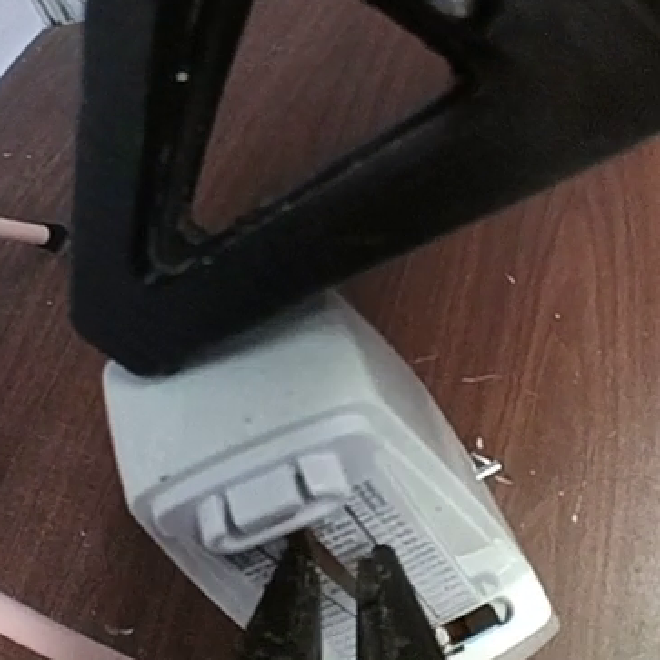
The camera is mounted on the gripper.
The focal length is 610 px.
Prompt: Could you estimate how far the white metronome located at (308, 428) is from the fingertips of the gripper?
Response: Around 3.5 centimeters

